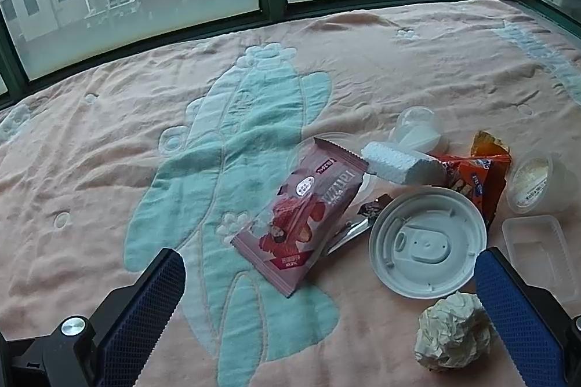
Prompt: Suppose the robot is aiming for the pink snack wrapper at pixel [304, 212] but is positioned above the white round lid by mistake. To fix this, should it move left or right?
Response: left

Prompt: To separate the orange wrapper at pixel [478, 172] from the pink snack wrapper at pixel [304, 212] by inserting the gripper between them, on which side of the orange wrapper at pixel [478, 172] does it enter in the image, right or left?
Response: left

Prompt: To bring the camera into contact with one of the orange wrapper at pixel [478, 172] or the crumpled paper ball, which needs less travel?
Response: the crumpled paper ball

